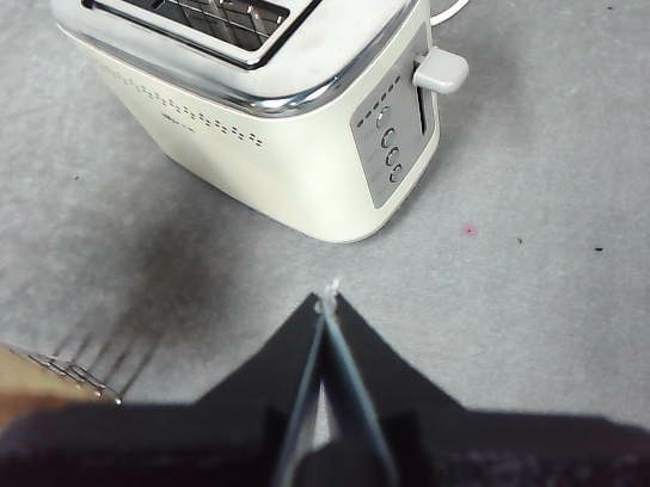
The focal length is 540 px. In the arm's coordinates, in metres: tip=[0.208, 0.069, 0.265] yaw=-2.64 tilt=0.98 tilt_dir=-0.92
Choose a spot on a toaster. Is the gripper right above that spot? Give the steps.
Toaster: pixel (267, 69)
Where the gripper would land: (415, 462)
Error right in the image: about -0.053 m
Error up in the image: about 0.168 m
Image right, in the arm's axes = (cos(yaw), sin(yaw)) = (cos(-2.64), sin(-2.64)) = (-0.877, -0.481)
Image up, in the arm's axes = (-sin(yaw), cos(yaw)) = (0.481, -0.877)
Move = error right * image right + error up * image up = -0.053 * (-0.877, -0.481) + 0.168 * (0.481, -0.877) = (0.127, -0.122) m
Target = tip + move = (0.208, 0.069) + (0.127, -0.122) = (0.335, -0.053) m
Distance to move = sqrt(0.127^2 + (-0.122)^2) = 0.176 m
Lined up (within 0.02 m)? 0.176 >= 0.02, so no
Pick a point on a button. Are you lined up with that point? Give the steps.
Button: pixel (388, 137)
Where the gripper would land: (415, 462)
Error right in the image: about 0.005 m, ignoring height (the point only appears left of the landing spot because of the viewpoint)
Error up in the image: about 0.174 m
Image right, in the arm's axes = (cos(yaw), sin(yaw)) = (cos(-2.64), sin(-2.64)) = (-0.877, -0.481)
Image up, in the arm's axes = (-sin(yaw), cos(yaw)) = (0.481, -0.877)
Move = error right * image right + error up * image up = 0.005 * (-0.877, -0.481) + 0.174 * (0.481, -0.877) = (0.079, -0.155) m
Target = tip + move = (0.208, 0.069) + (0.079, -0.155) = (0.287, -0.086) m
Distance to move = sqrt(0.079^2 + (-0.155)^2) = 0.174 m
Lined up (within 0.02 m)? 0.174 >= 0.02, so no
